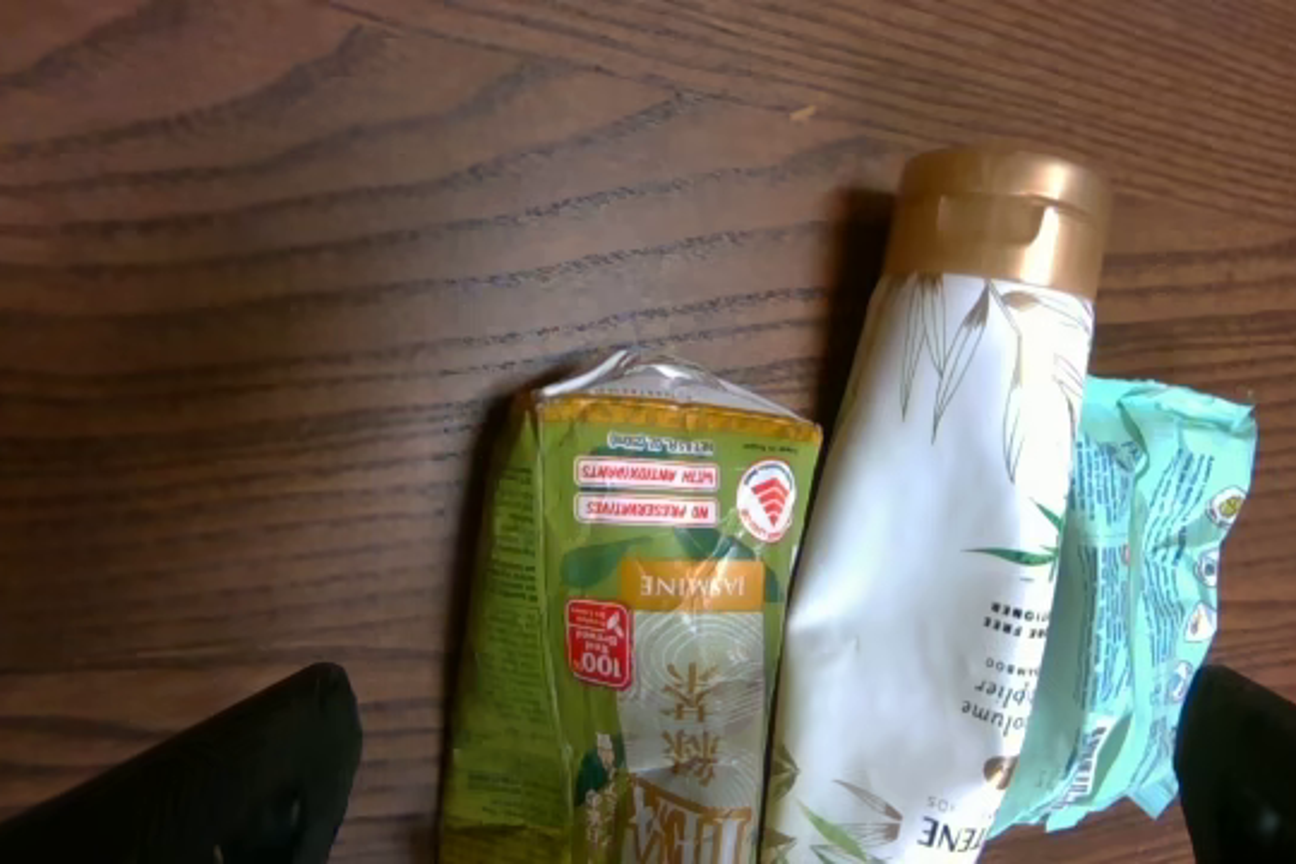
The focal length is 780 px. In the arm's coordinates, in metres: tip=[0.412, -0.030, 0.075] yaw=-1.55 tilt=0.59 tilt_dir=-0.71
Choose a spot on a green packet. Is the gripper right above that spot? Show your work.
Green packet: pixel (651, 471)
Going straight down, the gripper lands at: (652, 627)
Error right in the image: about 0.000 m
Error up in the image: about 0.026 m
Image right, in the arm's axes = (cos(yaw), sin(yaw)) = (cos(-1.55), sin(-1.55)) = (0.021, -1.000)
Image up, in the arm's axes = (-sin(yaw), cos(yaw)) = (1.000, 0.021)
Move = error right * image right + error up * image up = 0.000 * (0.021, -1.000) + 0.026 * (1.000, 0.021) = (0.026, 0.001) m
Goal = tip + move = (0.412, -0.030) + (0.026, 0.001) = (0.438, -0.029) m
Length of the move = sqrt(0.026^2 + 0.001^2) = 0.026 m
Lined up (within 0.02 m)? 0.026 >= 0.02, so no
